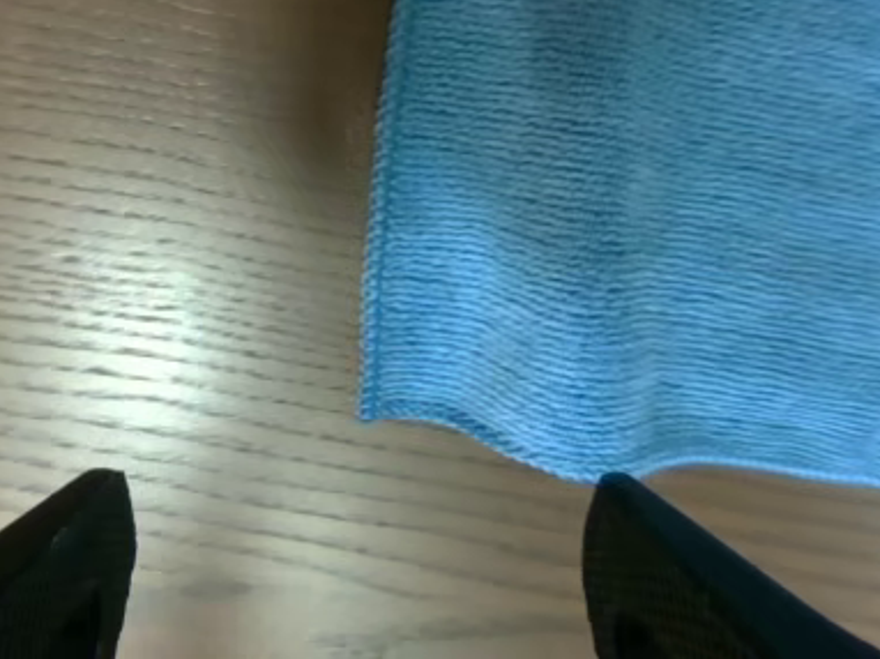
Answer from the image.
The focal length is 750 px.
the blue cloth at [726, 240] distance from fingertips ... 0.117m.
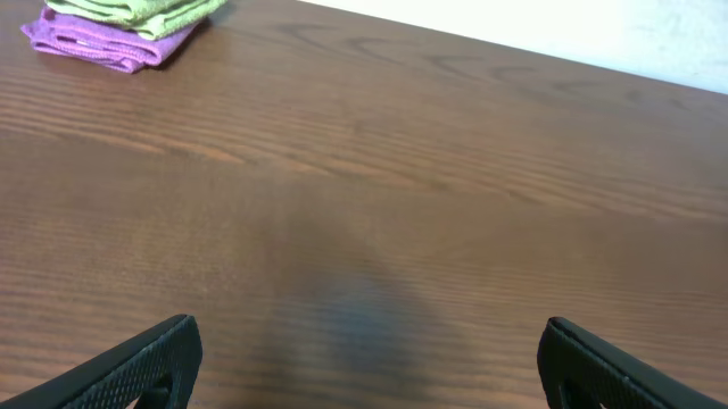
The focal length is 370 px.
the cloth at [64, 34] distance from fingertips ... 0.400m.
